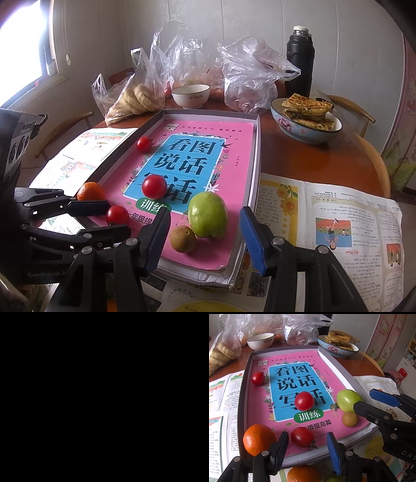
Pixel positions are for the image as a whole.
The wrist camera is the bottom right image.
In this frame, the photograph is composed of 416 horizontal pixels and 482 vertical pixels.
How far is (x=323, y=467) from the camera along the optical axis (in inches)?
4.72

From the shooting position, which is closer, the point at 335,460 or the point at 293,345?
the point at 335,460

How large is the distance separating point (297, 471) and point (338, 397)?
0.434 ft

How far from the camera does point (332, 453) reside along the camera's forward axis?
83 mm

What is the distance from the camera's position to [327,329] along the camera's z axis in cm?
49.5

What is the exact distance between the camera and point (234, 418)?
0.14m

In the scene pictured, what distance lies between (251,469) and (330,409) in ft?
0.51

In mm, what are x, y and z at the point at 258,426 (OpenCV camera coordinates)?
(-63, 32, 99)

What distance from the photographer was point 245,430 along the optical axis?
12.0 cm

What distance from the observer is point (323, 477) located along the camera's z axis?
0.358 ft

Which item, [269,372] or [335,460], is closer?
[335,460]

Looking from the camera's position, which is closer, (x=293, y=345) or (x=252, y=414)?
(x=252, y=414)

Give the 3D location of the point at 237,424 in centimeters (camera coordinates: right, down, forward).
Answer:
(-9.9, 3.3, 10.2)

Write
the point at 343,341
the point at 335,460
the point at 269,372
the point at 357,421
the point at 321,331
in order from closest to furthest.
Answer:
1. the point at 335,460
2. the point at 357,421
3. the point at 269,372
4. the point at 343,341
5. the point at 321,331

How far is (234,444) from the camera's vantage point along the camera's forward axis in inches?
4.51

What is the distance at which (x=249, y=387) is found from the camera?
18.3 centimetres

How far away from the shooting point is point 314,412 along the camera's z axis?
0.557 ft

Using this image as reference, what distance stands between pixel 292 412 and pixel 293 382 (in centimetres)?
7.3

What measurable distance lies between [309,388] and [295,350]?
6.65 inches

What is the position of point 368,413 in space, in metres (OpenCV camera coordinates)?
(0.070, 0.018, 0.110)

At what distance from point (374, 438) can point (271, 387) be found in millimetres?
237

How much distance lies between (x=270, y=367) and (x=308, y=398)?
16.0 centimetres

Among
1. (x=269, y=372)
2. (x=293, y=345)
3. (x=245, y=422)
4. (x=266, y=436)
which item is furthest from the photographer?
(x=293, y=345)
